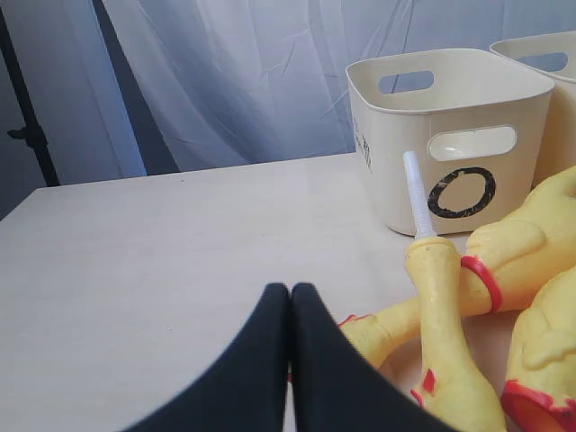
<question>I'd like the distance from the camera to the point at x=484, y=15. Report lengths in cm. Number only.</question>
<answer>71.3</answer>
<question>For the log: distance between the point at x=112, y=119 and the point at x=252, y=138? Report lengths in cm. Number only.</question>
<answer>37.5</answer>
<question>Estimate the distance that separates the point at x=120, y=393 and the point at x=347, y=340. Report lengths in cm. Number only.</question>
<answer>31.7</answer>
